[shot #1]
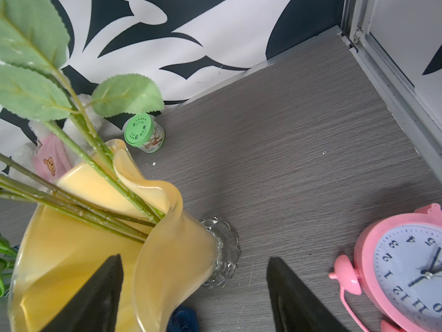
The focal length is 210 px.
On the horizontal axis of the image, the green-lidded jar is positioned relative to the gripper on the left.
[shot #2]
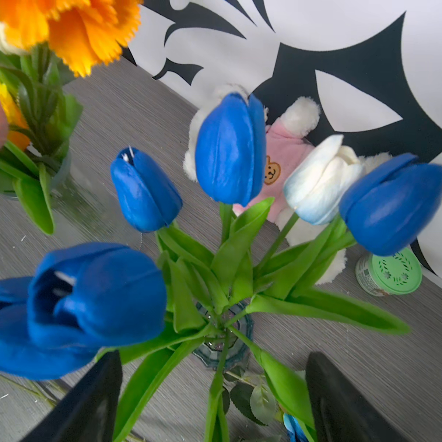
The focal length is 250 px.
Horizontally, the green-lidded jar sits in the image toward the right.
